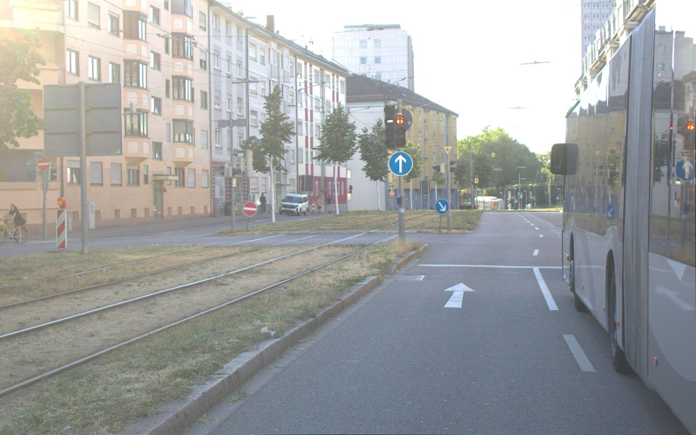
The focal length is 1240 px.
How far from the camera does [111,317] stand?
49.1 feet

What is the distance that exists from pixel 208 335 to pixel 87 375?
2544mm

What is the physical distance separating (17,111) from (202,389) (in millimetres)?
17757

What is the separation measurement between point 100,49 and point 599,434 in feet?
195

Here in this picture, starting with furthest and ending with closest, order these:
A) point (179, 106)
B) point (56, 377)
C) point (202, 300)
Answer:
point (179, 106) → point (202, 300) → point (56, 377)

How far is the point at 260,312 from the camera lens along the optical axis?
14.6 metres

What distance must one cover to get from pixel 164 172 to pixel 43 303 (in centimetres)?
5878

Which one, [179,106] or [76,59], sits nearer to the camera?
[76,59]

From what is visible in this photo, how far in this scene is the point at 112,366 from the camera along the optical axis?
34.8ft

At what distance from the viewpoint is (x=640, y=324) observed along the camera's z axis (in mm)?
9330

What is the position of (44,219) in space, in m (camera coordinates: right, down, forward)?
(-14.02, 0.29, 57.77)

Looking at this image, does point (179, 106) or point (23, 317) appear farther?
point (179, 106)

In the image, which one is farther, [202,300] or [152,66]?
[152,66]

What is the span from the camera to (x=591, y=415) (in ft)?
28.3

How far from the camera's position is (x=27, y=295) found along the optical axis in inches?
732

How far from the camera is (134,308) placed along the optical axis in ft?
53.8

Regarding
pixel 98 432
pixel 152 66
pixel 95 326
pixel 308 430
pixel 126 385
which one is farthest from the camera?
pixel 152 66

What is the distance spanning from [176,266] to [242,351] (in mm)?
15233

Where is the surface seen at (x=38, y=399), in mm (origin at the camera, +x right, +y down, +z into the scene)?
(-2204, 1327, 8906)

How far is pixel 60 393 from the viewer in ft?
30.1

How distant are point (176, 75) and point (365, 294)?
6259cm

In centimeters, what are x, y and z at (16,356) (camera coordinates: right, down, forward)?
(-306, 133, 1155)

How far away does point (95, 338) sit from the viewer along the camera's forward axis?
13.0 m
